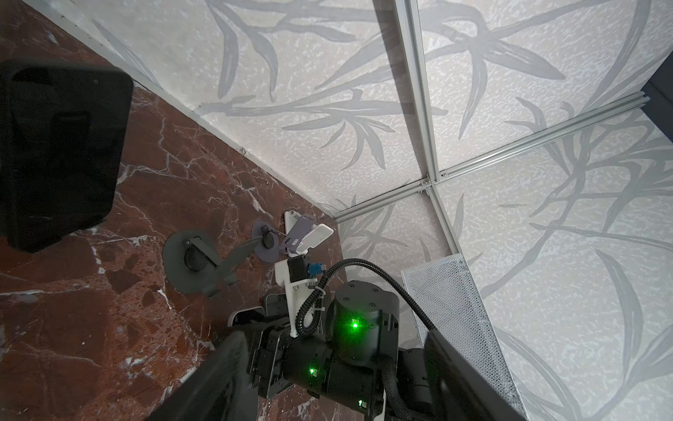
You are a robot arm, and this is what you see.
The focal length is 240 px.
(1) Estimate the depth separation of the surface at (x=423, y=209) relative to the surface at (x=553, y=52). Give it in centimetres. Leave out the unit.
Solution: 34.1
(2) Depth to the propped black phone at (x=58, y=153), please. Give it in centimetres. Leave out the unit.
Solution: 16.6
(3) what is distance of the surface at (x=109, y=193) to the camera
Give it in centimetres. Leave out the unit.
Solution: 22.7
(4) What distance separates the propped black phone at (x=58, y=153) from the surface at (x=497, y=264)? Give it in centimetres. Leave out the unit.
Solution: 87.6
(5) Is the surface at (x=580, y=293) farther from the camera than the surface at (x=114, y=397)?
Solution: yes
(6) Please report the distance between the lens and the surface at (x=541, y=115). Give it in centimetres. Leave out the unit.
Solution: 66.0
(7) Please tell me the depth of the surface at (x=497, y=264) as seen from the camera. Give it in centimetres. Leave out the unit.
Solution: 69.3
